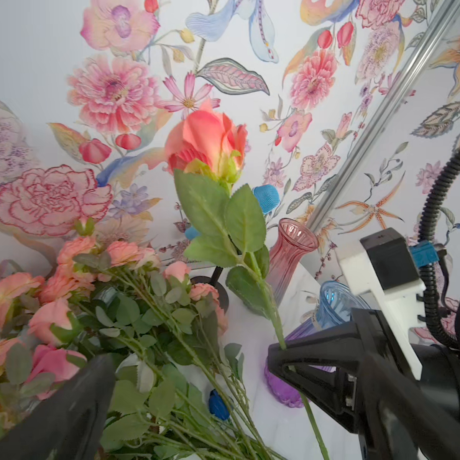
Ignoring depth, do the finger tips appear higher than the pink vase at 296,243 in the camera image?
Nope.
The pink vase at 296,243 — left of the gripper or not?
Nope.
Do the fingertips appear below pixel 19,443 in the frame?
Nope.
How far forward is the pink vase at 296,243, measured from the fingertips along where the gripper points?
Roughly 38.8 centimetres ahead of the tips.
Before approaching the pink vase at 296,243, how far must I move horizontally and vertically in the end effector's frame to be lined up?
It's 11.8 centimetres right and 18.0 centimetres down.
